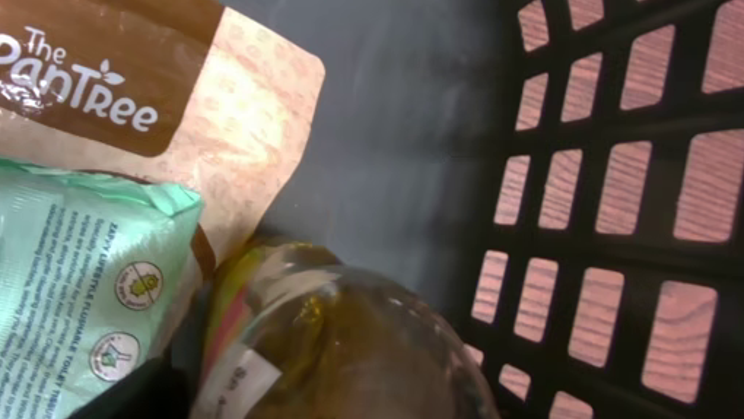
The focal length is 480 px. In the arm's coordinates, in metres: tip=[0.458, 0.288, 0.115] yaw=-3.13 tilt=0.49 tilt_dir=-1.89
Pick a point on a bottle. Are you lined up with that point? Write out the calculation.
Bottle: pixel (346, 393)
Going straight down, the gripper lands at: (308, 384)
Gap right in the image ≈ 0.001 m
Gap up in the image ≈ 0.007 m
Image right, in the arm's axes = (cos(yaw), sin(yaw)) = (cos(-3.13), sin(-3.13)) = (-1.000, -0.012)
Image up, in the arm's axes = (-sin(yaw), cos(yaw)) = (0.012, -1.000)
Move = gap right × image right + gap up × image up = 0.001 × (-1.000, -0.012) + 0.007 × (0.012, -1.000) = (-0.001, -0.007) m
Goal = tip + move = (0.458, 0.288) + (-0.001, -0.007) = (0.457, 0.281) m
Distance to move = √((-0.001)² + (-0.007)²) = 0.007 m
Lined up (within 0.02 m)? 0.007 < 0.02, so yes
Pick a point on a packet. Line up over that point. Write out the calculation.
Packet: pixel (22, 272)
Going straight down, the gripper lands at: (308, 384)
Gap right in the image ≈ -0.066 m
Gap up in the image ≈ 0.020 m
Image right, in the arm's axes = (cos(yaw), sin(yaw)) = (cos(-3.13), sin(-3.13)) = (-1.000, -0.012)
Image up, in the arm's axes = (-sin(yaw), cos(yaw)) = (0.012, -1.000)
Move = gap right × image right + gap up × image up = -0.066 × (-1.000, -0.012) + 0.020 × (0.012, -1.000) = (0.066, -0.019) m
Goal = tip + move = (0.458, 0.288) + (0.066, -0.019) = (0.524, 0.269) m
Distance to move = √(0.066² + (-0.019)²) = 0.069 m
Lined up to begin with (within 0.02 m)? 0.069 ≥ 0.02, so no
